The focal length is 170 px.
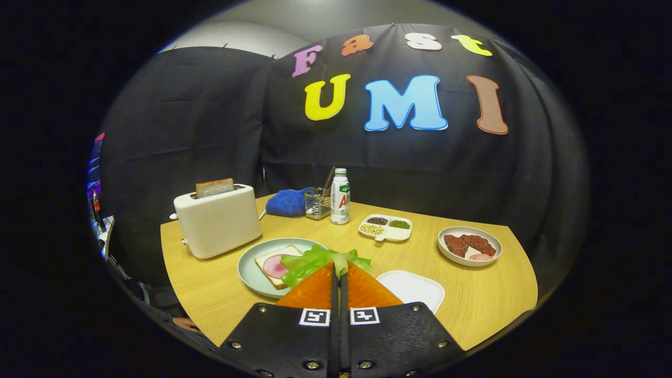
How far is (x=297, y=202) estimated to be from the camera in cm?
62.3

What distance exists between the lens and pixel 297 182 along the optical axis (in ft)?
3.28

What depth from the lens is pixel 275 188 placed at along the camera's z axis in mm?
1147

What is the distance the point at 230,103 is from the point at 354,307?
133.0 cm

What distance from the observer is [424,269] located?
0.34 metres

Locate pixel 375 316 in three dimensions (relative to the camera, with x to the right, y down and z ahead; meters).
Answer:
(0.016, 0.066, 0.061)

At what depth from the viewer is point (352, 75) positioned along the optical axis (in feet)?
2.15

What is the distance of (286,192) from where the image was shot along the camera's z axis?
670 mm

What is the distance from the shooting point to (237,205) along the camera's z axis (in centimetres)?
37.7

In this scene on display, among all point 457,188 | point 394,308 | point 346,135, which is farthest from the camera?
point 346,135

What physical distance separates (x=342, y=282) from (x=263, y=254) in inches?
13.37

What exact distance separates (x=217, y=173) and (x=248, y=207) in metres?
0.82

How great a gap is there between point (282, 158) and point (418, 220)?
87.3 centimetres

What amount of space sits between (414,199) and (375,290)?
2.097ft

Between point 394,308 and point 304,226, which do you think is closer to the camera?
point 394,308

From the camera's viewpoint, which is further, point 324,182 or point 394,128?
point 324,182

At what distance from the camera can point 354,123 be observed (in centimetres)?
72.1

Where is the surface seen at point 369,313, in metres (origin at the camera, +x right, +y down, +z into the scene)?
(0.014, 0.066, 0.065)

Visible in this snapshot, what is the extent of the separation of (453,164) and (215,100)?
139.4 cm

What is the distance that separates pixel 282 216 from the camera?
24.47 inches

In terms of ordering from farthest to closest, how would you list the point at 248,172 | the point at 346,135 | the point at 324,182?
the point at 248,172
the point at 324,182
the point at 346,135

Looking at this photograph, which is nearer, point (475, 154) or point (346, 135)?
point (475, 154)

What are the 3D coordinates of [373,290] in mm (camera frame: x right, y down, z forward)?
(20, 70, 95)
